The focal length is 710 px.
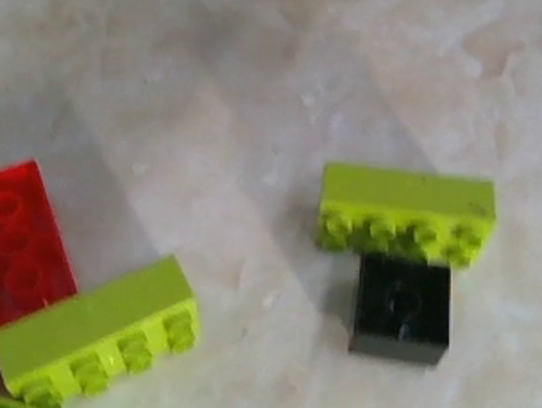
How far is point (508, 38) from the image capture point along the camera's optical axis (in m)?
0.345

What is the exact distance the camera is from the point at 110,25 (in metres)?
0.345

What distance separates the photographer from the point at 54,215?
263 mm

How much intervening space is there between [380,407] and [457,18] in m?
0.201

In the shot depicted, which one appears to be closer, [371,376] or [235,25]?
[371,376]

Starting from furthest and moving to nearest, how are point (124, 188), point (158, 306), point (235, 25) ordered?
1. point (235, 25)
2. point (124, 188)
3. point (158, 306)

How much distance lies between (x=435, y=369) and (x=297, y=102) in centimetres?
13.1

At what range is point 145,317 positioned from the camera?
0.232 m

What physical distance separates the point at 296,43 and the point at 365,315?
0.492 ft

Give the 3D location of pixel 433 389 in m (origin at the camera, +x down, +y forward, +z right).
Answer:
(0.064, 0.253, 0.057)

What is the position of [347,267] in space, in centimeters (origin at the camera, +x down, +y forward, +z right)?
(2.4, 27.7, 3.0)

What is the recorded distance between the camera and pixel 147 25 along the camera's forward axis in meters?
0.345

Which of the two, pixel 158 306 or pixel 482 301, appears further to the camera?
pixel 482 301

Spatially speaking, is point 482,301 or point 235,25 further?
point 235,25

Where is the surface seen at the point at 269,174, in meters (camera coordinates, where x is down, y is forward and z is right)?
(-0.013, 0.299, -0.001)

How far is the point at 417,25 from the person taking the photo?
0.349 metres

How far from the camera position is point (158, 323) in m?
0.236

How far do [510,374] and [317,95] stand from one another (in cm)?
14.4

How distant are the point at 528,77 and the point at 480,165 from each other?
6.0cm

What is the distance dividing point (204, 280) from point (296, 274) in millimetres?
35

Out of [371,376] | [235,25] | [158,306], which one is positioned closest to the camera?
[158,306]

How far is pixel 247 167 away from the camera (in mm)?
302

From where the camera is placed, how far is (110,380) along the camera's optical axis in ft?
0.829
